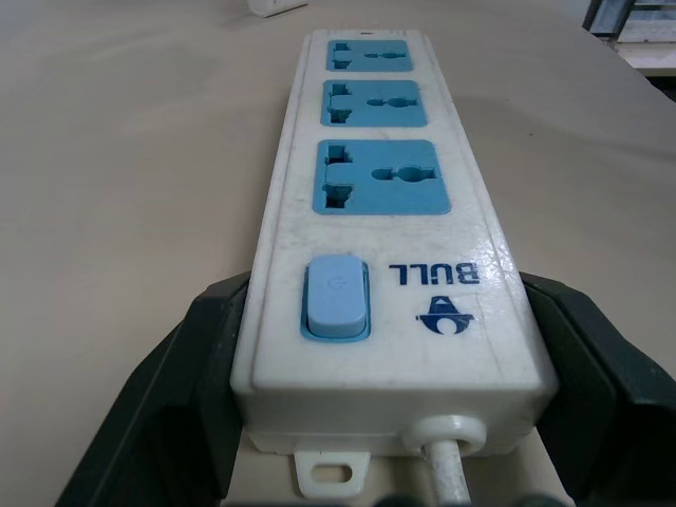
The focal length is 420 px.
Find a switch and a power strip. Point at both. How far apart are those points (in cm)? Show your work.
Switch: pixel (336, 308), depth ≈ 7.4 cm
Power strip: pixel (391, 342), depth ≈ 7.4 cm
Difference across the image ≈ 1.1 cm
Depth difference = 7.4 − 7.4 = 0.0 cm
Total distance = √(difference across the image² + depth difference²) = √(1.1² + 0.0²) = 1.1 cm
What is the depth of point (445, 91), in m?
0.144
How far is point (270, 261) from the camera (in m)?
0.087
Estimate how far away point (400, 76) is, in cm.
15.3
